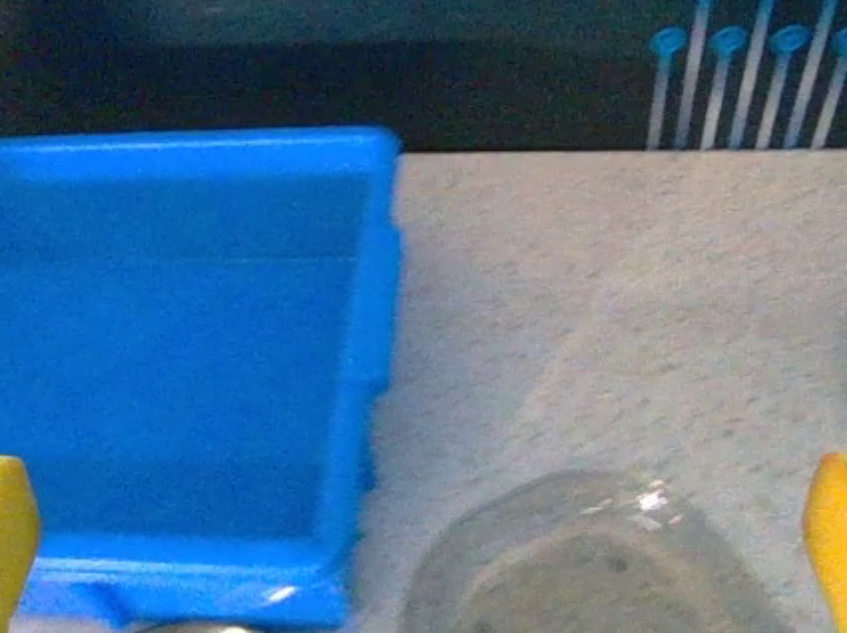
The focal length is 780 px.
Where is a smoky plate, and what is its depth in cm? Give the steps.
Pixel: (594, 588)
Edge pixels: (413, 573), (750, 573)
Span in the image = 750 - 413 = 337 px
Physical span ≈ 14.6 cm
Distance = focal length * physical span / span in the image = 780 * 14.6 / 337 = 33.8 cm
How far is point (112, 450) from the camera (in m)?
0.398
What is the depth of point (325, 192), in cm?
45.0
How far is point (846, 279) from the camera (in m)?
0.446
